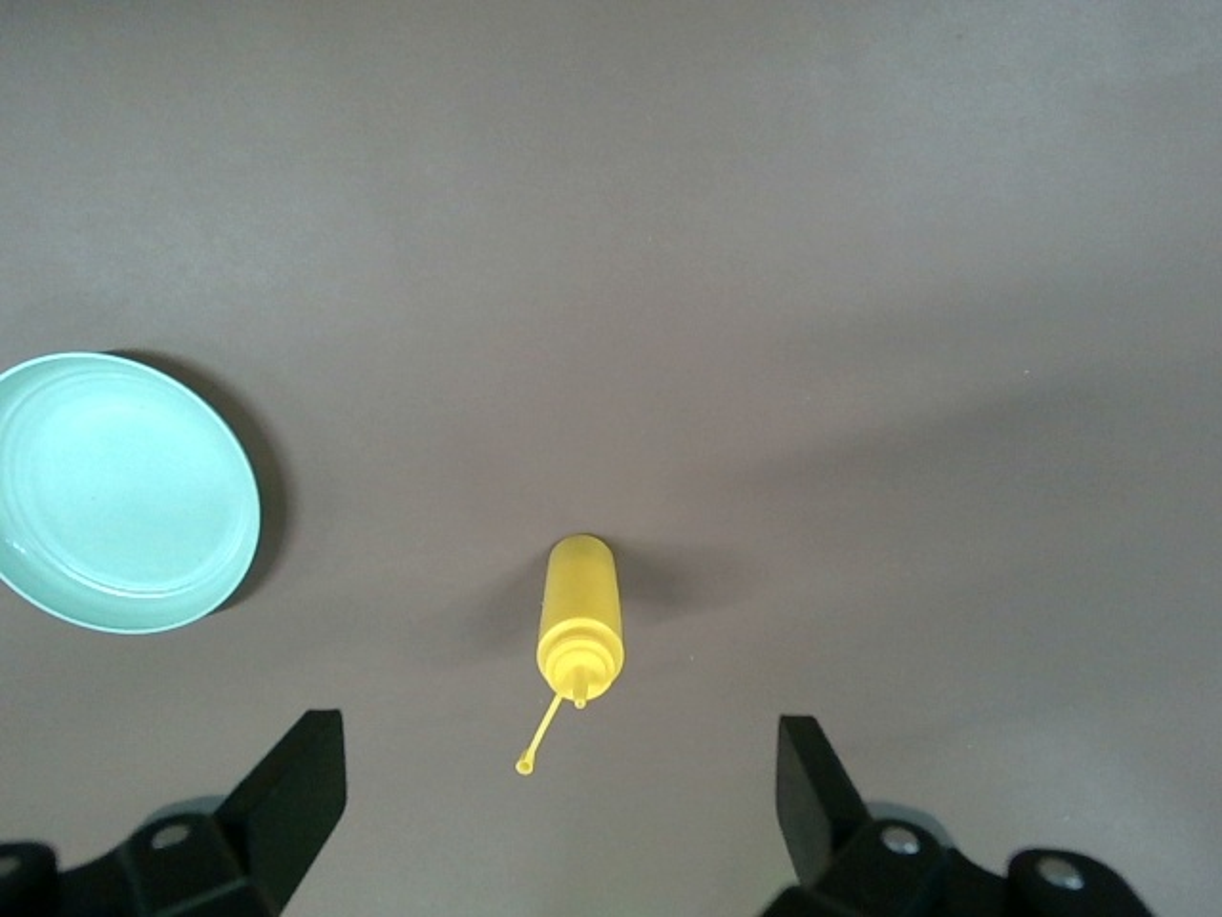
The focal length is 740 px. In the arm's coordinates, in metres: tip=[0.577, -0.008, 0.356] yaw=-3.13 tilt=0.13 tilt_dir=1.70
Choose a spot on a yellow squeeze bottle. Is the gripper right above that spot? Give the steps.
Yellow squeeze bottle: pixel (579, 654)
Where the gripper would land: (586, 424)
Error right in the picture ≈ -0.004 m
Error up in the picture ≈ -0.096 m
Picture right, in the arm's axes = (cos(yaw), sin(yaw)) = (cos(-3.13), sin(-3.13)) = (-1.000, -0.012)
Picture up, in the arm's axes = (-sin(yaw), cos(yaw)) = (0.012, -1.000)
Move = error right · picture right + error up · picture up = -0.004 · (-1.000, -0.012) + (-0.096) · (0.012, -1.000) = (0.003, 0.096) m
New position = tip + move = (0.577, -0.008) + (0.003, 0.096) = (0.580, 0.088) m
Length of the move = √(0.003² + 0.096²) = 0.096 m
Lined up (within 0.02 m)? 0.096 ≥ 0.02, so no
